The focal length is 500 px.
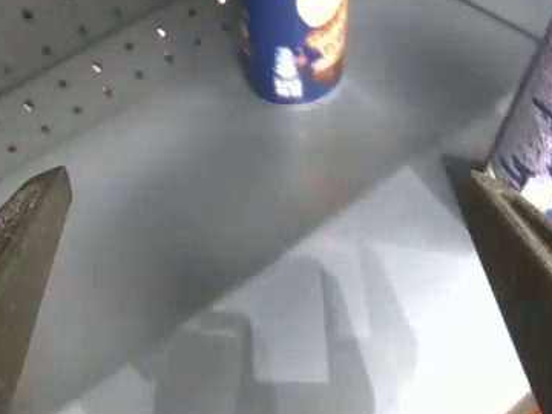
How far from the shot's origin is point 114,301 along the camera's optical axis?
248 millimetres

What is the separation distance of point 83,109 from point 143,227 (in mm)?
97

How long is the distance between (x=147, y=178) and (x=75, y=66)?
0.261 ft

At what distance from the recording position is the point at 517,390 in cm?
22.0

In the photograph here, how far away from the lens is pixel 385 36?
34.0 cm

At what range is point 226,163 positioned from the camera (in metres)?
0.295

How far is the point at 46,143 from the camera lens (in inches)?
12.13

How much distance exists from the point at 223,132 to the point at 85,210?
0.095 m

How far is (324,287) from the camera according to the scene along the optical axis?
0.250 metres

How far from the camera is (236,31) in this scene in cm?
35.8

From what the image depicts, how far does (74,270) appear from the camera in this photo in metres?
0.258

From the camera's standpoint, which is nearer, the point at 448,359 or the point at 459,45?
the point at 448,359

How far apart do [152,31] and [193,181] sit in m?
0.102

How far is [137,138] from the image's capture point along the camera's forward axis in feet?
1.013

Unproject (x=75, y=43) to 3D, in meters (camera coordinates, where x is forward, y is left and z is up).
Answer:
(0.279, 0.116, 0.094)

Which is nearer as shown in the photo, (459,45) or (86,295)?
(86,295)

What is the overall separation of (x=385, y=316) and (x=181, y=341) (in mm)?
97

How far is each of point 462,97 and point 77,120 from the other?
0.237 metres

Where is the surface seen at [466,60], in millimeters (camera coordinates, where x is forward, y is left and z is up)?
(322, -116, 90)

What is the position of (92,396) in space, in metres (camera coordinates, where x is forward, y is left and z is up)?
(0.223, 0.085, -0.088)

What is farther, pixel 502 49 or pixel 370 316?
pixel 502 49
